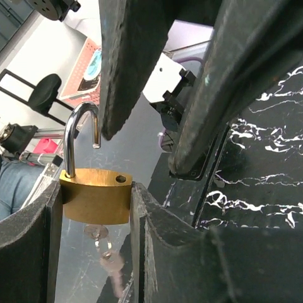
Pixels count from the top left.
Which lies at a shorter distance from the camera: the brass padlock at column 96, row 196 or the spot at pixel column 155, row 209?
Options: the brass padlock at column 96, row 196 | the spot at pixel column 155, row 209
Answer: the spot at pixel column 155, row 209
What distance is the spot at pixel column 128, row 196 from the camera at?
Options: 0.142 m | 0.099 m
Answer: 0.142 m
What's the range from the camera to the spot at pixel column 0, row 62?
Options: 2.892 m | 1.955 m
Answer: 1.955 m
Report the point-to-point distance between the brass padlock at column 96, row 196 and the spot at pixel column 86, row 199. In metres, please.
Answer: 0.006 m
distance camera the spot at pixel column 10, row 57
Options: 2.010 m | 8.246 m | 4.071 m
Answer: 2.010 m
